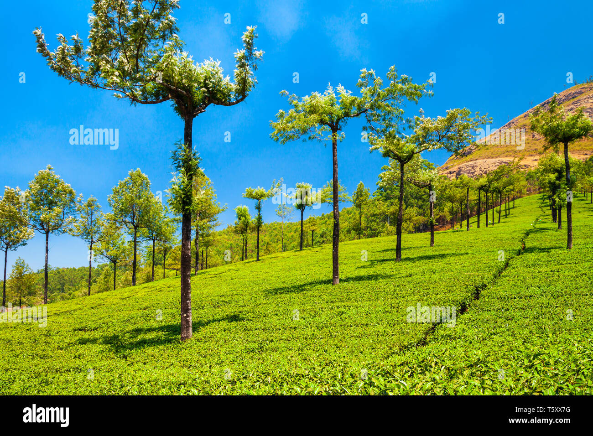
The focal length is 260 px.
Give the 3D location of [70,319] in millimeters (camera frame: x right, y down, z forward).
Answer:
(-17431, 7776, 19734)

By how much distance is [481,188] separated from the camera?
161 ft

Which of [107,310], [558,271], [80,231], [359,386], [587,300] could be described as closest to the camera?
[359,386]

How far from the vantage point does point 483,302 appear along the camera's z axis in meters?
11.8

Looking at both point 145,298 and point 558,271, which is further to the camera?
point 145,298

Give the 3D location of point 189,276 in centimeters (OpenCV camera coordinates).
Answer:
(-504, 273, 1204)

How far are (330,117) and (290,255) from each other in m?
30.4

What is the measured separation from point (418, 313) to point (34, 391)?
14159 mm

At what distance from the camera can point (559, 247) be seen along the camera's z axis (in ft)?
72.8

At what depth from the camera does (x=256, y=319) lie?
13250 mm

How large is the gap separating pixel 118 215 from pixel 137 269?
12469mm

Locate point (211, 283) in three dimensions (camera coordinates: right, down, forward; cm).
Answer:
(-893, 692, 2691)

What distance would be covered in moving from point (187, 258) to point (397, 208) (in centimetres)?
5315

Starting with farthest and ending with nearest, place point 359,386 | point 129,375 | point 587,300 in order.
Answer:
point 587,300 > point 129,375 > point 359,386

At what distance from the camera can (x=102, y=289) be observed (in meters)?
66.0

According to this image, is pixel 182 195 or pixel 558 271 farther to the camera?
pixel 558 271

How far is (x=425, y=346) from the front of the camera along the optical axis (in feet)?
26.1

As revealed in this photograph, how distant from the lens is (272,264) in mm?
36781

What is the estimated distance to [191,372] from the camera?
7297 mm

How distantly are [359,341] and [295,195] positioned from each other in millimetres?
44590

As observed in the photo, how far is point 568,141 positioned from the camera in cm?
2142

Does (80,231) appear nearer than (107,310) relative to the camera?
No

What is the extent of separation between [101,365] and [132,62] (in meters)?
12.5
